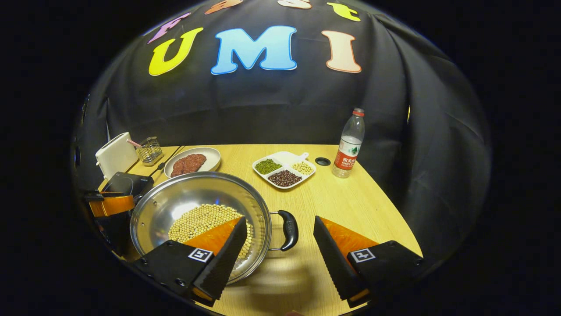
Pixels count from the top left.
Does the surface at (349, 258) appear closer to the camera than the surface at (390, 101) in this picture?
1. Yes
2. No
Answer:
1
Based on this photo, what's the distance between the surface at (282, 62) and the surface at (349, 258)?
1. 33 centimetres
2. 90 centimetres
3. 46 centimetres
4. 64 centimetres
Answer:
4
Is the surface at (384, 76) less than 20 centimetres from the camera?
1. No
2. Yes
Answer:
1
Depth estimate for the surface at (320, 256), please.
1. 9 centimetres
2. 81 centimetres
3. 39 centimetres
4. 19 centimetres
Answer:
4
